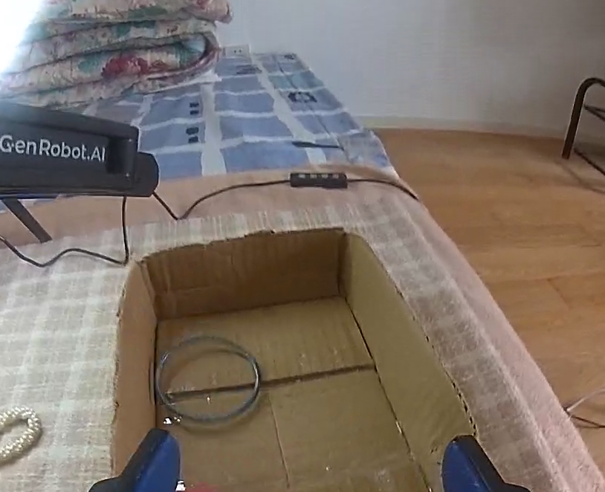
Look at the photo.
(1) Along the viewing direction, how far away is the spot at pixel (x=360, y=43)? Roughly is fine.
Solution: Looks like 156 centimetres.
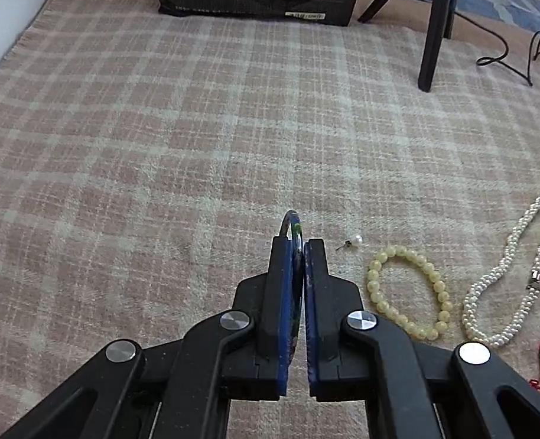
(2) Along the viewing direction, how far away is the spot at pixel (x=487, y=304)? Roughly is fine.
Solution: Looks like 22 centimetres.
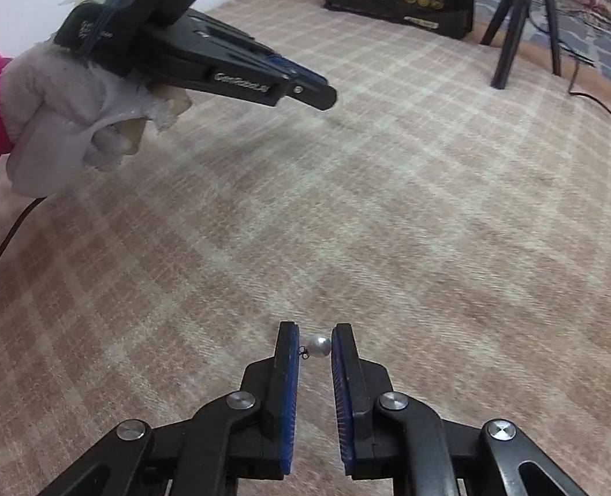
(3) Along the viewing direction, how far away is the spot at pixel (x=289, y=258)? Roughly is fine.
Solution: Looks like 19 centimetres.
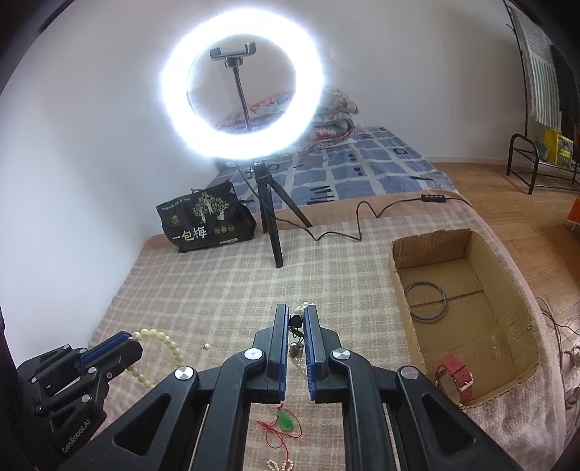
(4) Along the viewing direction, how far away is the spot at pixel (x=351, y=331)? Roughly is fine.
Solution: Looks like 30 centimetres.
